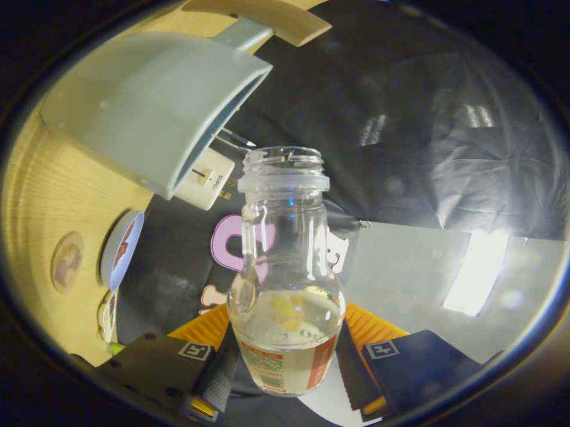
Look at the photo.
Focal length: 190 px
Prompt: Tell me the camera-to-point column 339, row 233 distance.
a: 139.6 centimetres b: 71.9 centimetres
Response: a

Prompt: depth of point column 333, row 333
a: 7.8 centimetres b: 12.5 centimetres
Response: a

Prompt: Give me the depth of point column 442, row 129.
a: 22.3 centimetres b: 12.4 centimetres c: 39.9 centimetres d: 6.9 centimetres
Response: c

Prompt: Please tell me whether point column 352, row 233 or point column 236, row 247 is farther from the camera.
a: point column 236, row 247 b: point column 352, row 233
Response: b

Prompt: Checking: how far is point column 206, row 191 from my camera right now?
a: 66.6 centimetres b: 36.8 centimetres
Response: b

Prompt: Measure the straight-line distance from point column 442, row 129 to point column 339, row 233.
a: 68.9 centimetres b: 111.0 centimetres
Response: b

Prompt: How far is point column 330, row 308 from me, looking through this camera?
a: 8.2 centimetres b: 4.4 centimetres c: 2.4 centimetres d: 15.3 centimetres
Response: a

